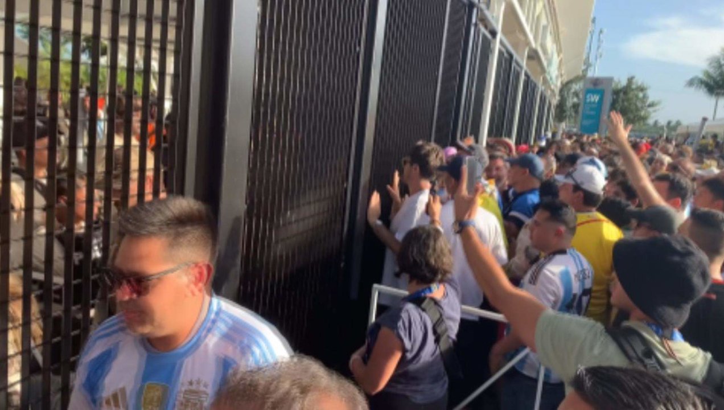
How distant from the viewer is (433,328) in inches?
125

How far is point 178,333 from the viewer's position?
76.0 inches

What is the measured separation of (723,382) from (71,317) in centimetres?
234

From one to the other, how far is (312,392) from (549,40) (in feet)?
93.4

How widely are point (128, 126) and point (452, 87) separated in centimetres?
597

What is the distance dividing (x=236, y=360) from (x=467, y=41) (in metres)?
6.48

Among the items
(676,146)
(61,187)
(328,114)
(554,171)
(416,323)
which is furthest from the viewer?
(676,146)

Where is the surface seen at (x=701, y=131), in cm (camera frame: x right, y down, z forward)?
(1255, -270, 2292)

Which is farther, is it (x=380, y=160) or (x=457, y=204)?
(x=380, y=160)

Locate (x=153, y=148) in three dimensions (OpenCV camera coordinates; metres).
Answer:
(-0.82, -0.22, 2.45)

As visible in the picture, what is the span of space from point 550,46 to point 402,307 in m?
27.6

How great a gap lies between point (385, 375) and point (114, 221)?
1.48 m

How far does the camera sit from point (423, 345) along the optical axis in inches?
123

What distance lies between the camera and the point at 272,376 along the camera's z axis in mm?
1238

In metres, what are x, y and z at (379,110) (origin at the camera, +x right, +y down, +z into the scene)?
(0.14, -0.74, 4.84)

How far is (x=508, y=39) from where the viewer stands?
17250mm

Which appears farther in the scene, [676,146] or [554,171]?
[676,146]

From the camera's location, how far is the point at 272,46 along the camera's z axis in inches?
118

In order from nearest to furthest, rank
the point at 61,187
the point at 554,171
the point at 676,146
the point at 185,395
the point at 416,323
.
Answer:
1. the point at 185,395
2. the point at 61,187
3. the point at 416,323
4. the point at 554,171
5. the point at 676,146

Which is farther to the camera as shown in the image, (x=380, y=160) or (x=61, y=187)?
(x=380, y=160)

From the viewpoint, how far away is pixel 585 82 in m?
21.5

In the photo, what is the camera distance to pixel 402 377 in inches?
125

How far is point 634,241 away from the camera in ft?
8.45
